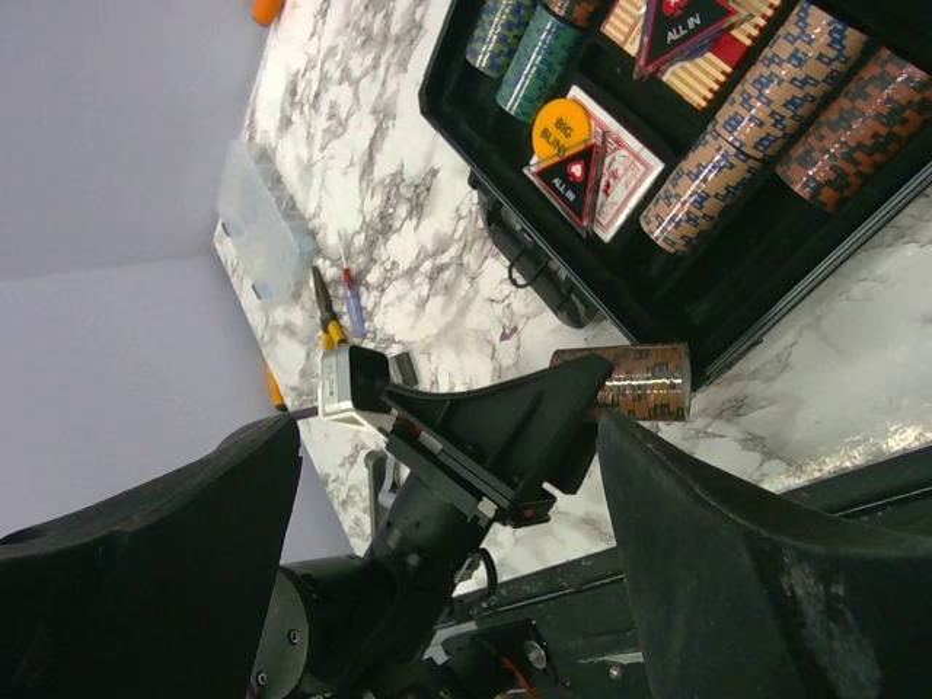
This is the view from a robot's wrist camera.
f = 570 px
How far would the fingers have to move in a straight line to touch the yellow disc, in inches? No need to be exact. 12 inches
